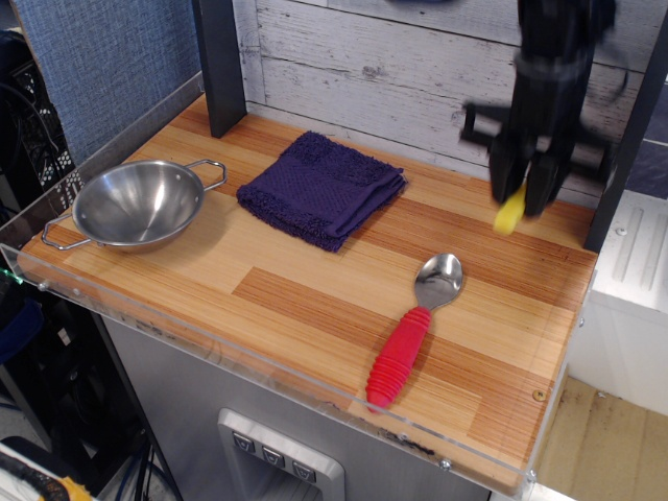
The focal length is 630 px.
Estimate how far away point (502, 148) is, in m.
0.408
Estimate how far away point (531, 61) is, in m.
0.360
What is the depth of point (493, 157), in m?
0.417
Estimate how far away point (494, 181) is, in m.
0.428
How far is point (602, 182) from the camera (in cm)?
38.5
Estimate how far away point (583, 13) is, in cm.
34.2
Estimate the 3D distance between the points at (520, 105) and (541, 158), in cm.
3.7
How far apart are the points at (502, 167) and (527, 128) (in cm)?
3.4
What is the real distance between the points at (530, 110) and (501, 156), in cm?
3.9
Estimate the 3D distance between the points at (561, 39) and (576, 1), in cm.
2.0
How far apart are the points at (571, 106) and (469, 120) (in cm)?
6.6
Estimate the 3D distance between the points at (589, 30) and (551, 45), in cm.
2.0
